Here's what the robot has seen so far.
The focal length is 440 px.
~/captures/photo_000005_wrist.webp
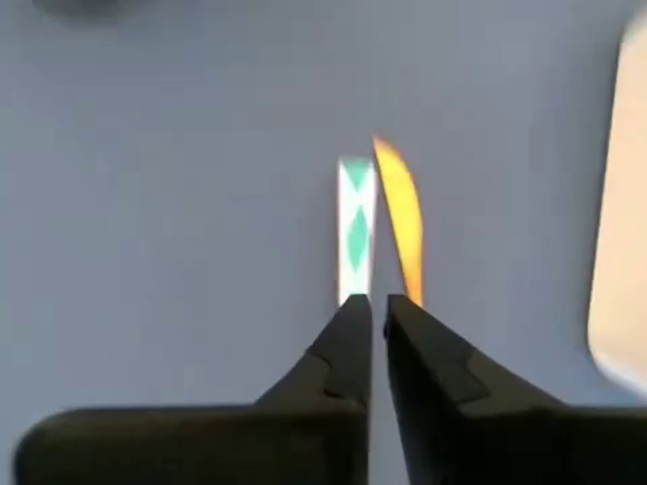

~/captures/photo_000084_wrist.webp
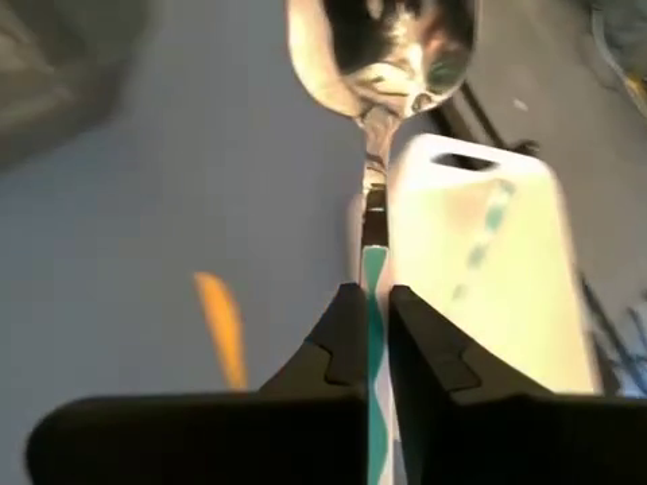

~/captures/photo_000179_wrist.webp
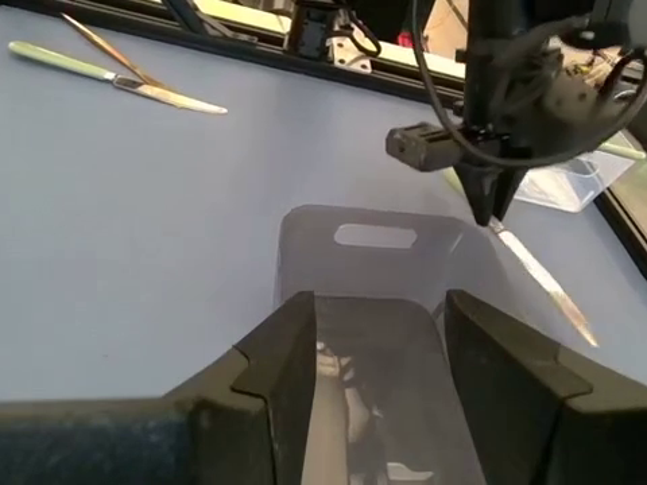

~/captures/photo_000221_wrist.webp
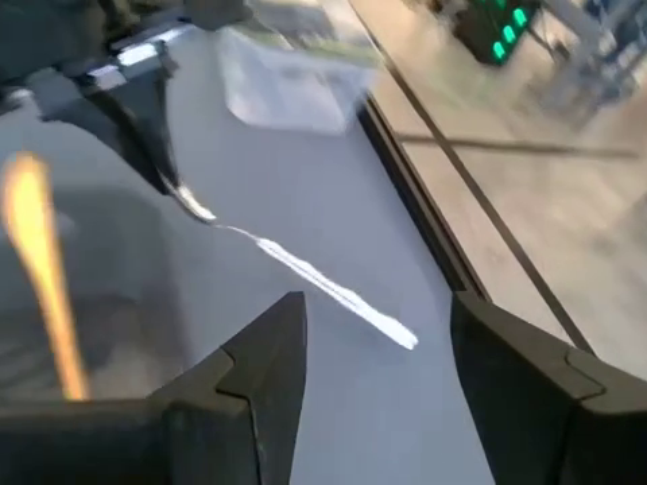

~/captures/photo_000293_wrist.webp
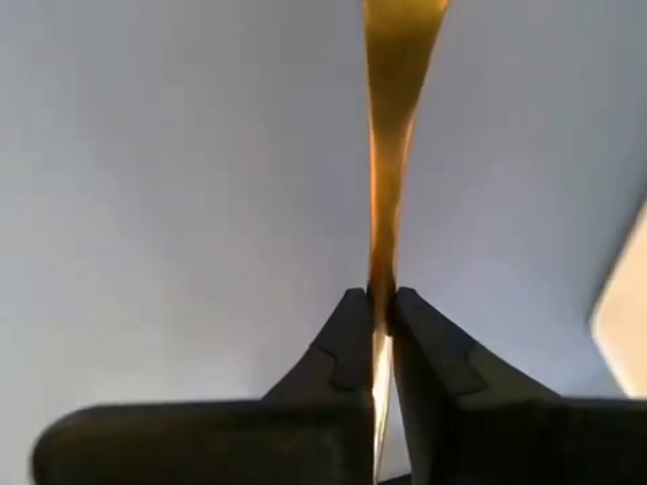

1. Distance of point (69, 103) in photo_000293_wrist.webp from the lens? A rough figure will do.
Roughly 4 inches.
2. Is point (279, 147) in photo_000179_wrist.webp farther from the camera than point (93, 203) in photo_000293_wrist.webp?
Yep.
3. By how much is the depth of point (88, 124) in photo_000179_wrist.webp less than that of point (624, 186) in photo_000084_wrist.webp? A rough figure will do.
68 inches.
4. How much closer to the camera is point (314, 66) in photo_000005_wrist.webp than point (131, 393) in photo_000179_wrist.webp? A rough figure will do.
2 inches.
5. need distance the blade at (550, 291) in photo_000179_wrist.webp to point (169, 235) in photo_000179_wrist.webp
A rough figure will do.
Roughly 13 inches.
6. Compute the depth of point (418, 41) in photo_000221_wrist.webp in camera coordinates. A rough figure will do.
Roughly 116 inches.
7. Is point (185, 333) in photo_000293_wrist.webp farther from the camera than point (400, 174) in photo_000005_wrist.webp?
Nope.
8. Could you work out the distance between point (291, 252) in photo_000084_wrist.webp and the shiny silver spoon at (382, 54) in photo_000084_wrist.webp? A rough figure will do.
Roughly 8 inches.
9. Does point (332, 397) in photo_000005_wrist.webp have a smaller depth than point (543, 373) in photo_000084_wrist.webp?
Yep.
